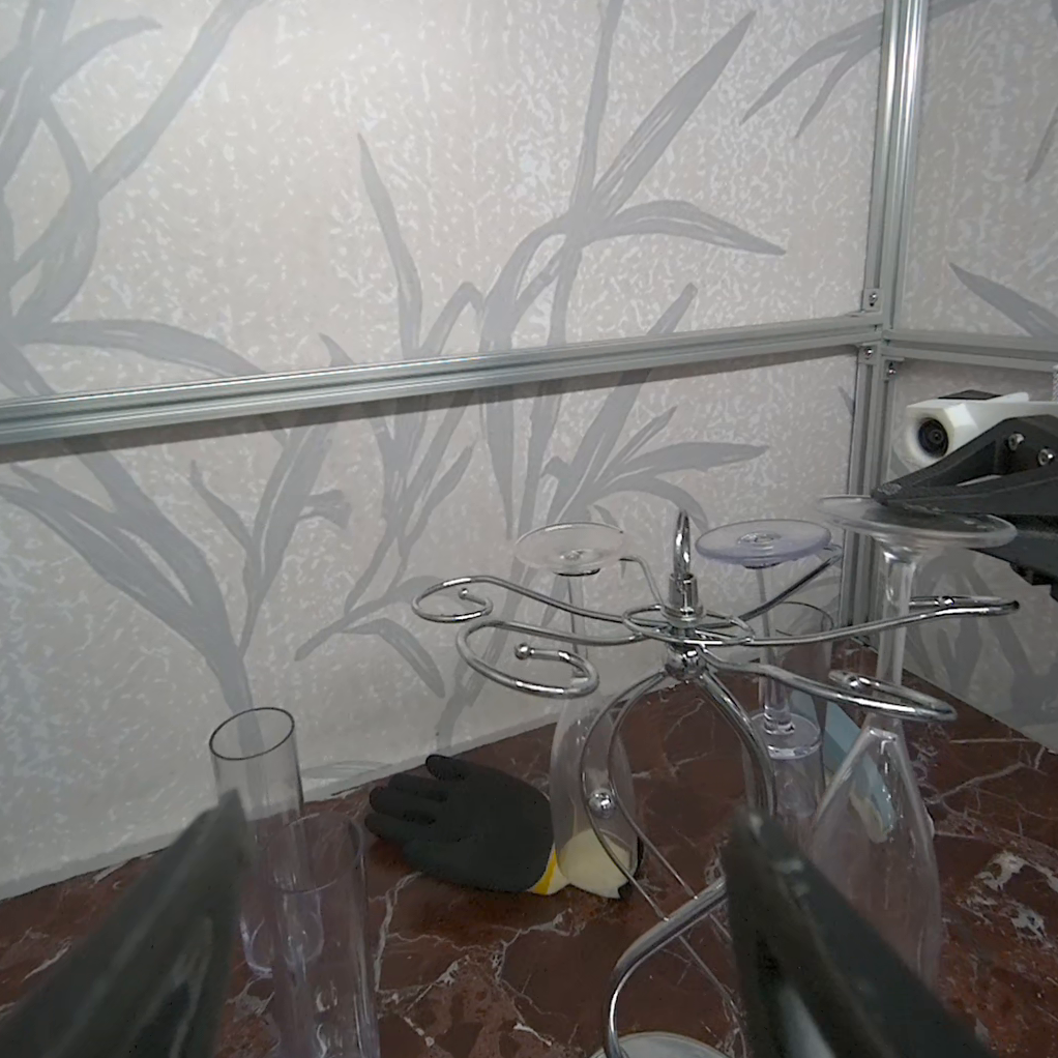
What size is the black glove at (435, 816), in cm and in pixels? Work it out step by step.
Actual span: about 17.5 cm
Endpoints: (369, 800), (552, 844)
Span in pixels = sqrt((552 - 369)^2 + (844 - 800)^2) = 188 px
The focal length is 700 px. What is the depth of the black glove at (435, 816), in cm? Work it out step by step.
Depth = focal length * actual span / span in pixels = 700 * 17.5 / 188 = 65.2 cm
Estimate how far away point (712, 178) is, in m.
0.784
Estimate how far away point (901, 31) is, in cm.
81.4
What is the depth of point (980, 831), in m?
0.611
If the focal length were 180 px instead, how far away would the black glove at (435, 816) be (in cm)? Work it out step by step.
Depth = focal length * actual span / span in pixels = 180 * 17.5 / 188 = 16.8 cm
